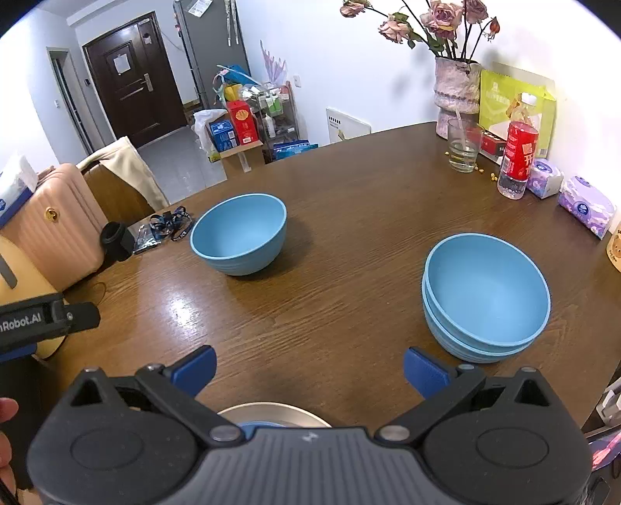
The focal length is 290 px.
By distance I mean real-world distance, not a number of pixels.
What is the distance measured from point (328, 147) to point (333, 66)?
83.2 centimetres

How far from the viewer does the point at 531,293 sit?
0.251m

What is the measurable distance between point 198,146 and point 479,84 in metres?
3.267

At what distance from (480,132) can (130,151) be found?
82.7 cm

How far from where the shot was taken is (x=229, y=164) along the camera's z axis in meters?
1.800

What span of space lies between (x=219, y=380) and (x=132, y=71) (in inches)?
186.68

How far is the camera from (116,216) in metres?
0.655

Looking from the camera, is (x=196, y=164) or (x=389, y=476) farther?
(x=196, y=164)

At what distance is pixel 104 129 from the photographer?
2.936m

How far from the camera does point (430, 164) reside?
22.43 inches

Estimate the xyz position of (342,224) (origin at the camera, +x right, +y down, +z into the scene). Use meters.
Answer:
(0.050, -0.092, 0.467)

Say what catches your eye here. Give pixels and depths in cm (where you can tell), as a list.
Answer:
- brown wooden table (349, 241): 43.8 cm
- glass (464, 149)
- red-labelled bottle (518, 155): 38.9 cm
- metal plate (274, 414): 26.2 cm
- single blue bowl (240, 233): 45.4 cm

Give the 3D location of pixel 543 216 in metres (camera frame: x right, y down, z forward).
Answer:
(0.453, -0.124, 0.420)

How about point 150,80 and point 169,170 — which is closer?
point 169,170

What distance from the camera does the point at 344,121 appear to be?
4.222 feet

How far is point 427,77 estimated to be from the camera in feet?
2.284

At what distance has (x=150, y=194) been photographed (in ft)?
2.220

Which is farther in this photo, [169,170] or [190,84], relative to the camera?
[190,84]
